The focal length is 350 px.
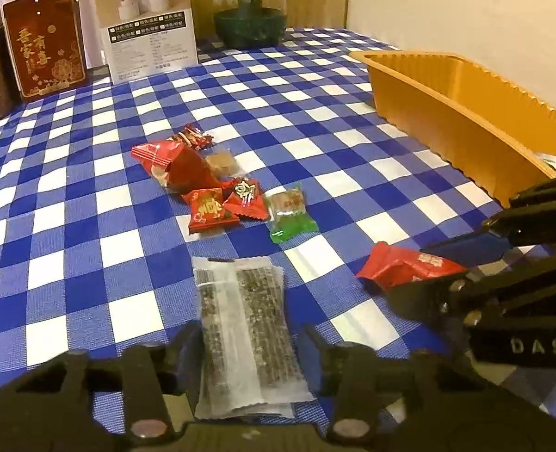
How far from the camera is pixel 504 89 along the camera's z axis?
34.8 cm

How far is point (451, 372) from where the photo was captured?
0.077 metres

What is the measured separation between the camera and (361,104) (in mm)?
379

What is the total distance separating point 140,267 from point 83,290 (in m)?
0.039

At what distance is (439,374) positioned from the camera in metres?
0.079

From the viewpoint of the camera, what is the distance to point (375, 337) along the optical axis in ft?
0.552

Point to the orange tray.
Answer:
[468,105]

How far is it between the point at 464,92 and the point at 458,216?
0.265 metres

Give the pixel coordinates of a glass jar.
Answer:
[247,3]

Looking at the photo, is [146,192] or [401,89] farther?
[401,89]

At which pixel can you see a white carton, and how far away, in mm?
(145, 17), 394 mm

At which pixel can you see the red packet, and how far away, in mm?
(403, 267), 166 mm

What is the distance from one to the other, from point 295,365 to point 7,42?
21.86 inches

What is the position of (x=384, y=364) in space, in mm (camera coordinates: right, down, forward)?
(30, 38, 87)

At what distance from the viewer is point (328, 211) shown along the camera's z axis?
239 mm

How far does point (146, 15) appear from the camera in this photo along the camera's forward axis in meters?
0.392

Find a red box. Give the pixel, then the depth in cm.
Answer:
(44, 45), 36.4 cm

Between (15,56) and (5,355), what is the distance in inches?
17.67

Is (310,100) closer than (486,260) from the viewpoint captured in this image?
No

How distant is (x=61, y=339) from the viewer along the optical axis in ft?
0.505

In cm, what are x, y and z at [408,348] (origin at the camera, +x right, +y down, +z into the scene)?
(6.9, 6.2, 16.3)

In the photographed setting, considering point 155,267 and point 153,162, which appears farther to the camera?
point 153,162
